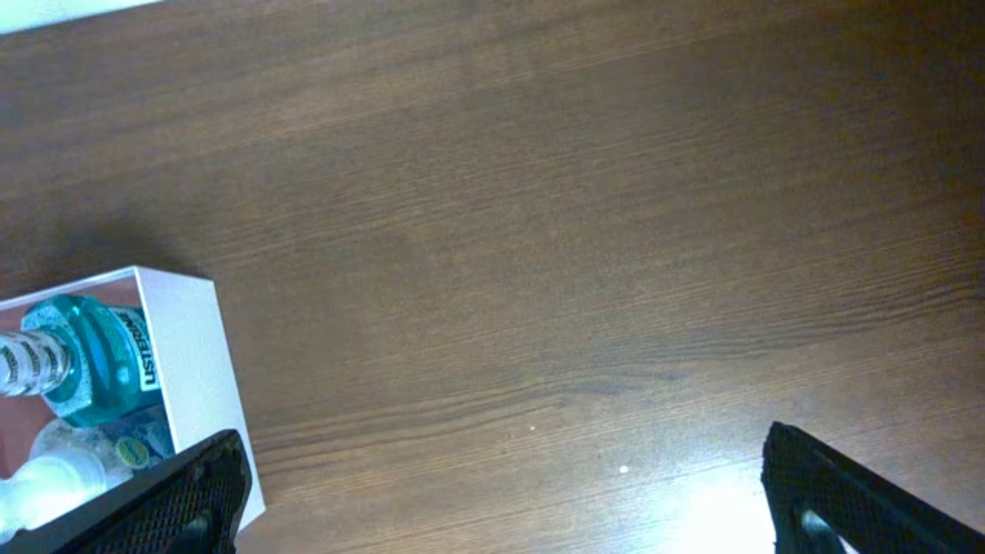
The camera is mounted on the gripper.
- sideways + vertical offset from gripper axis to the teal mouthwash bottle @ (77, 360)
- left by 23.1cm, down by 8.8cm
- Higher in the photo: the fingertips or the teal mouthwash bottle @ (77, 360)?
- the teal mouthwash bottle @ (77, 360)
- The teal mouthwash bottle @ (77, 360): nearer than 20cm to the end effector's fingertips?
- no
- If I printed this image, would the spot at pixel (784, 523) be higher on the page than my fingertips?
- no
